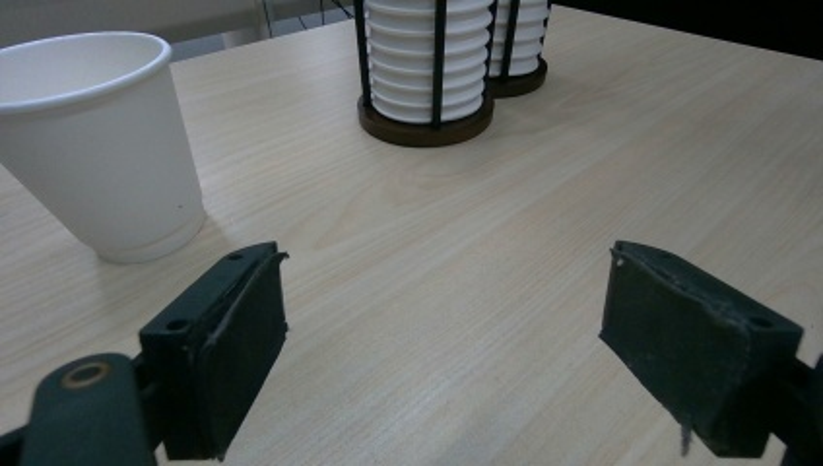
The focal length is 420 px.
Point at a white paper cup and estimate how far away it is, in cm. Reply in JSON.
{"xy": [96, 152], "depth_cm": 17.1}
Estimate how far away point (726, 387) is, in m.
0.06
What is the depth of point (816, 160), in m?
0.28
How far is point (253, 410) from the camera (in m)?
0.16
